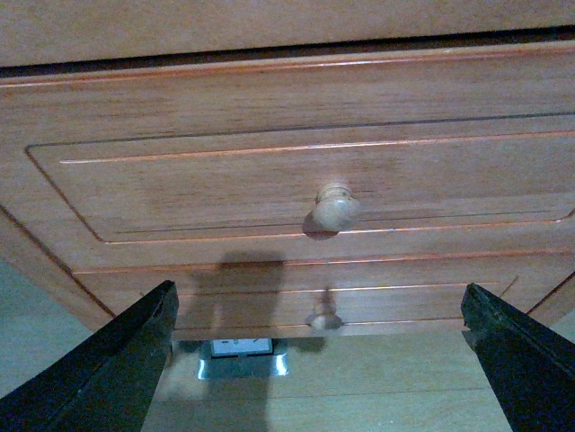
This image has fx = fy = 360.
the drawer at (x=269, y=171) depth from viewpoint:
17.1cm.
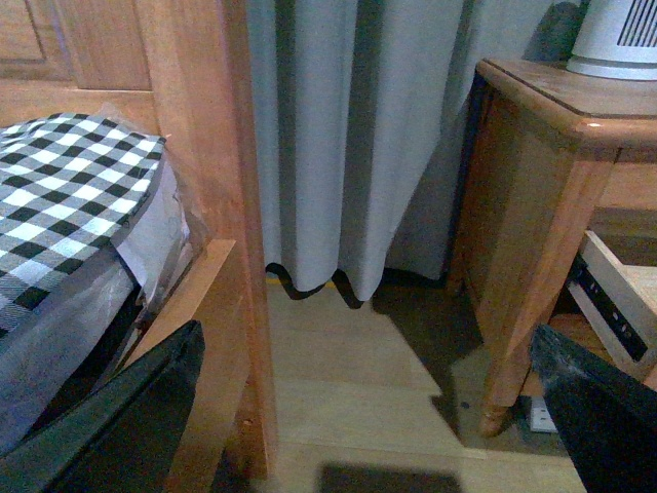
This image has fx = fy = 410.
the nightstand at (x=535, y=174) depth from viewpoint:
49.2cm.
